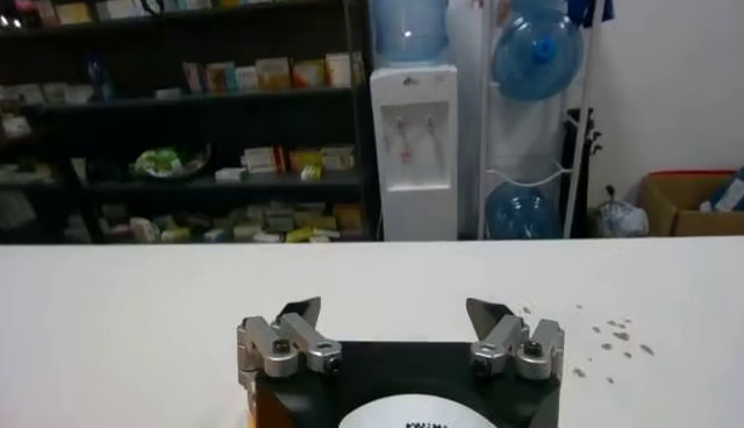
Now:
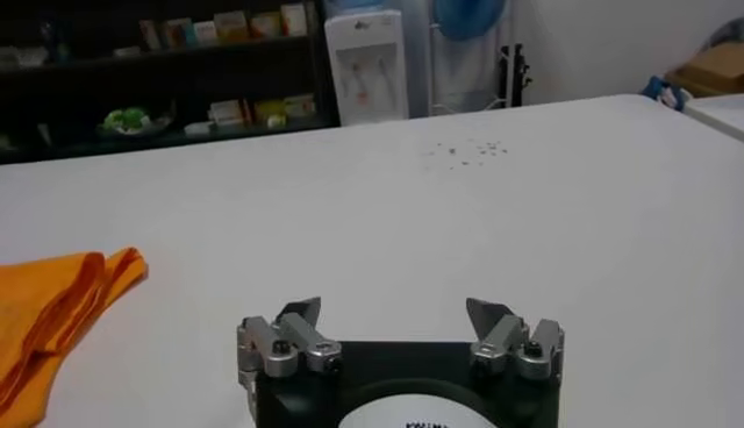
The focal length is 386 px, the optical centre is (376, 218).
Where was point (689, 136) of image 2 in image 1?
out of view
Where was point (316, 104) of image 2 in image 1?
[355, 158]
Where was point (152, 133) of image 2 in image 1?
[182, 176]
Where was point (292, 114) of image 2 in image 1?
[328, 166]
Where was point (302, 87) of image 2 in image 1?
[342, 137]
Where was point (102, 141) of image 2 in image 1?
[133, 180]
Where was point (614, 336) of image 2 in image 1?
out of view
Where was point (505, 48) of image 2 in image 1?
[573, 111]
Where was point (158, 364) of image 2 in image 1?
out of view
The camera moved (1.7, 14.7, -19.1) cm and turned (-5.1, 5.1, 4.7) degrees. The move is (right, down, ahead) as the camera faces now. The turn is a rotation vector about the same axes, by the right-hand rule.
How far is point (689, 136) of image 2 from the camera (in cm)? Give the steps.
Match in image 1: out of view, so can't triangulate
Estimated depth ≈ 48.1 cm
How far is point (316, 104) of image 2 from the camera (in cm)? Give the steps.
Match in image 1: (355, 158)
Lens distortion: small
Corrected for the turn = (355, 158) rotated by (5.1, -5.1, -4.7) degrees = (313, 125)
Disparity in y = 125 - 104 = 21 px
Pixels from centre = 125 - 218 = -93 px
Depth = (focal length · move down - pixels from centre · move ahead) / disparity = (386 · 14.7 - (-93) · (-19.1)) / 21 = (5674.2 - 1776.3) / 21 = 3897.9 / 21 = 185.6 cm
